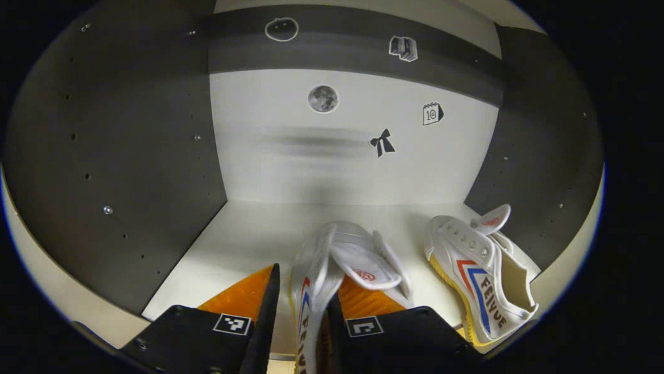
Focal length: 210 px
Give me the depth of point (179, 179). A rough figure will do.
Judging by eye, point (179, 179) is 17 centimetres from the camera.
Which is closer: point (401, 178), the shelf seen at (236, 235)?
Of the two, point (401, 178) and the shelf seen at (236, 235), the one nearest the camera is the shelf seen at (236, 235).
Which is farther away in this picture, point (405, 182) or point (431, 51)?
Depth comparison of point (405, 182) and point (431, 51): the farther is point (405, 182).
